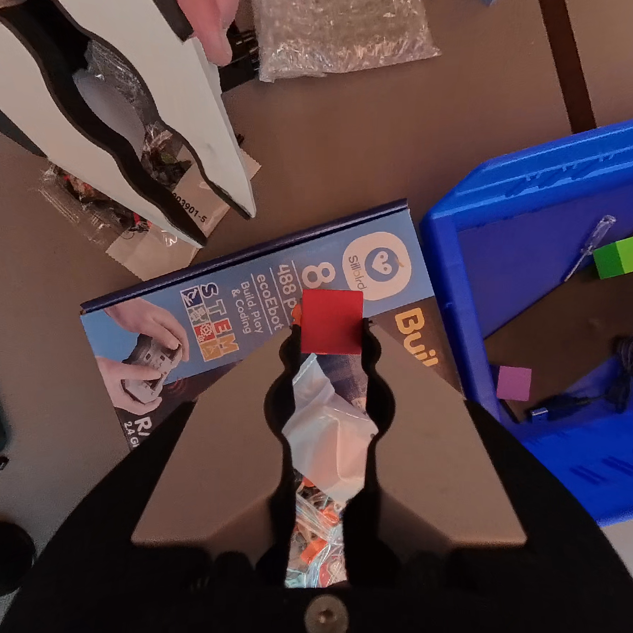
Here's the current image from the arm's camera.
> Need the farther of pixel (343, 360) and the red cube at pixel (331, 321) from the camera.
pixel (343, 360)
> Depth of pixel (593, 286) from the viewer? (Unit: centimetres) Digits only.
29.8
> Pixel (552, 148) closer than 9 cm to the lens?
No.
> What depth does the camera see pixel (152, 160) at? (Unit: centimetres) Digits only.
30.2
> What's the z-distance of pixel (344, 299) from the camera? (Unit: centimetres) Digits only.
14.6
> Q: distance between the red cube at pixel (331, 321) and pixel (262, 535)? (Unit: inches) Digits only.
3.5
